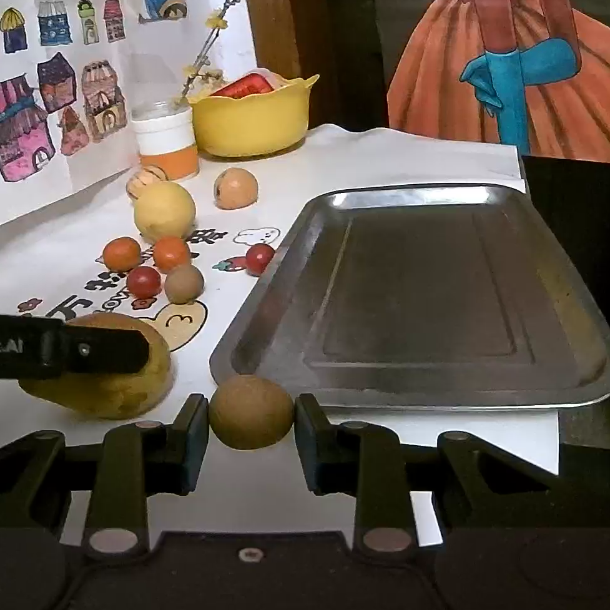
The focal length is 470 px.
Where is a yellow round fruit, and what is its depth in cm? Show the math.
Position in the image: (164, 208)
Opposite edges: (134, 215), (195, 206)
Span in pixels = √((195 − 134)² + (215 − 206)²) = 62 px
True span ≈ 5.6 cm
Distance from the camera = focal length × true span / span in pixels = 470 × 5.6 / 62 = 42.5 cm
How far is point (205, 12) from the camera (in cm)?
70.5
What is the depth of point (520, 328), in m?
0.228
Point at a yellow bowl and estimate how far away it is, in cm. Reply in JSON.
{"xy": [254, 123], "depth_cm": 60.5}
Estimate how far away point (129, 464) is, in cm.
7.7
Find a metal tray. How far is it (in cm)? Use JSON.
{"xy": [410, 295], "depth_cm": 28.4}
